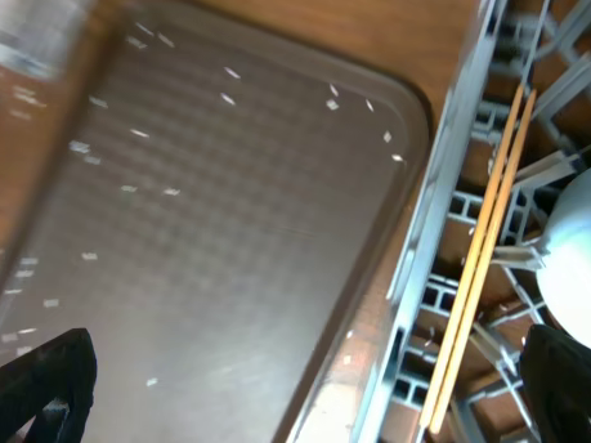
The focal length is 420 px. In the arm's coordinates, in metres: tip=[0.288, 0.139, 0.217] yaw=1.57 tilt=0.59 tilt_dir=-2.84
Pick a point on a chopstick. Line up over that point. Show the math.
Chopstick: pixel (484, 260)
Where the gripper would land: (370, 293)
Offset right in the picture ≈ 0.078 m
Offset up in the picture ≈ 0.025 m
Picture right, in the arm's axes = (cos(yaw), sin(yaw)) = (cos(1.57), sin(1.57)) = (0.001, 1.000)
Picture up, in the arm's axes = (-sin(yaw), cos(yaw)) = (-1.000, 0.001)
Move = offset right × picture right + offset up × picture up = 0.078 × (0.001, 1.000) + 0.025 × (-1.000, 0.001) = (-0.025, 0.078) m
Goal = tip + move = (0.288, 0.139) + (-0.025, 0.078) = (0.263, 0.217) m
Distance to move = √((-0.025)² + 0.078²) = 0.082 m
Lined up before moving (within 0.02 m)? 0.082 ≥ 0.02, so no
